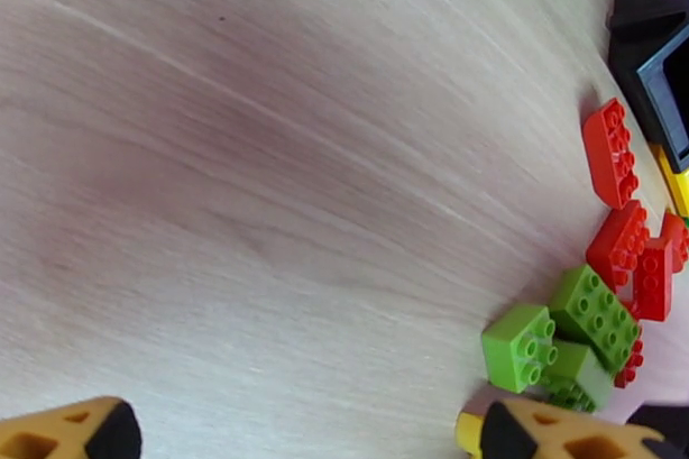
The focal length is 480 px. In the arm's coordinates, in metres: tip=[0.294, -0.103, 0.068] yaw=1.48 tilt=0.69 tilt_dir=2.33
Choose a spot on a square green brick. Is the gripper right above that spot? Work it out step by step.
Square green brick: pixel (578, 383)
Spot straight below the gripper: (219, 351)
Error right in the picture ~ 0.173 m
Error up in the picture ~ -0.045 m
Picture right, in the arm's axes = (cos(yaw), sin(yaw)) = (cos(1.48), sin(1.48)) = (0.091, 0.996)
Picture up, in the arm's axes = (-sin(yaw), cos(yaw)) = (-0.996, 0.091)
Move = error right * picture right + error up * picture up = 0.173 * (0.091, 0.996) + (-0.045) * (-0.996, 0.091) = (0.061, 0.168) m
New position = tip + move = (0.294, -0.103) + (0.061, 0.168) = (0.355, 0.065) m
Distance to move = sqrt(0.061**2 + 0.168**2) = 0.179 m
Lined up (within 0.02 m)? 0.179 >= 0.02, so no
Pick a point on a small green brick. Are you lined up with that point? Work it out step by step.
Small green brick: pixel (520, 351)
Spot straight below the gripper: (219, 351)
Error right in the picture ~ 0.130 m
Error up in the picture ~ -0.018 m
Picture right, in the arm's axes = (cos(yaw), sin(yaw)) = (cos(1.48), sin(1.48)) = (0.091, 0.996)
Picture up, in the arm's axes = (-sin(yaw), cos(yaw)) = (-0.996, 0.091)
Move = error right * picture right + error up * picture up = 0.130 * (0.091, 0.996) + (-0.018) * (-0.996, 0.091) = (0.030, 0.128) m
New position = tip + move = (0.294, -0.103) + (0.030, 0.128) = (0.324, 0.025) m
Distance to move = sqrt(0.030**2 + 0.128**2) = 0.131 m
Lined up (within 0.02 m)? 0.131 >= 0.02, so no
